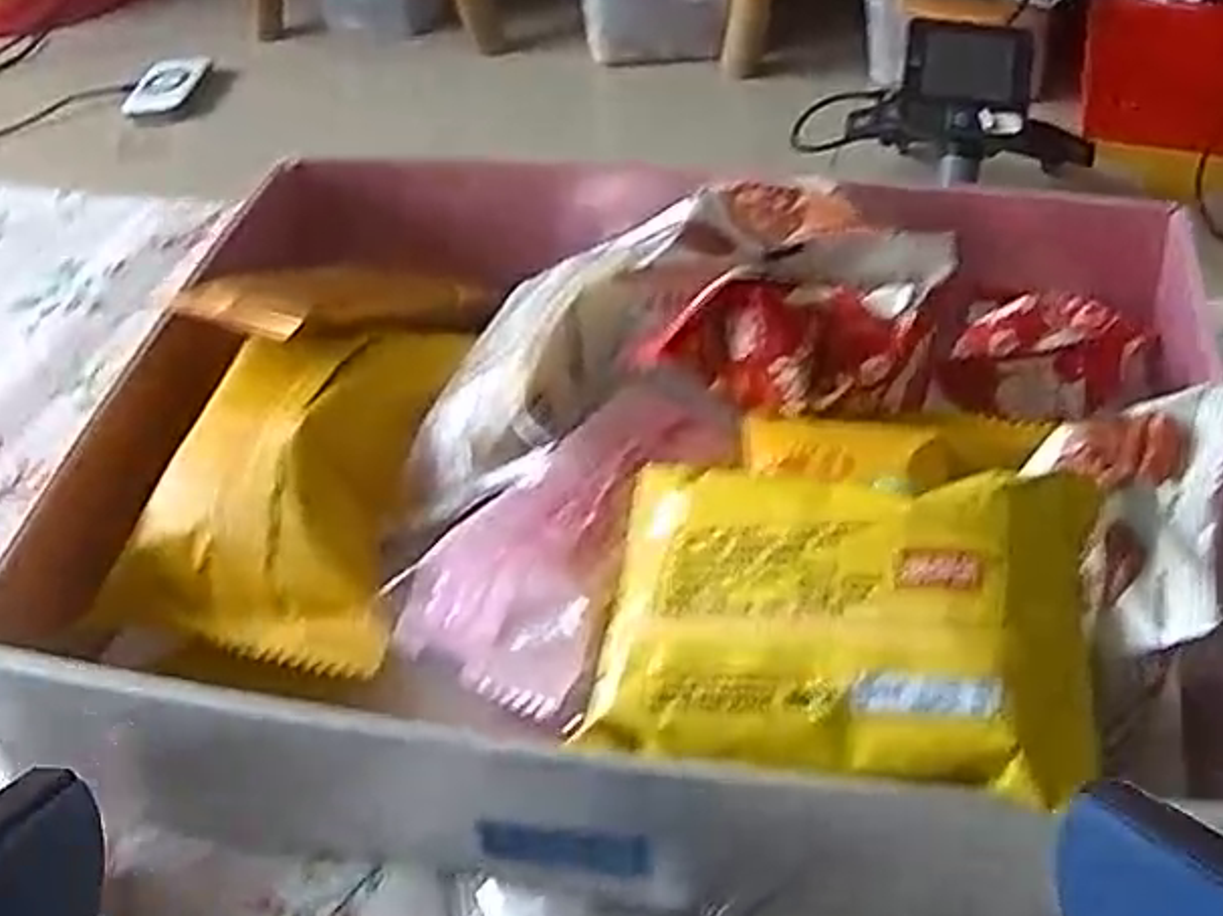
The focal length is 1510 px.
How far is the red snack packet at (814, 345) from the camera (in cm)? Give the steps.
Real span ≈ 6.3 cm
Opposite edges: (651, 338), (933, 351)
Span in pixels = √((933 − 651)² + (351 − 338)²) = 282 px
Distance = focal length × real span / span in pixels = 1510 × 6.3 / 282 = 33.7 cm
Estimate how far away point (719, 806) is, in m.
0.250
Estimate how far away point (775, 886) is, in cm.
26.3
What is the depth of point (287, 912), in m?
0.283
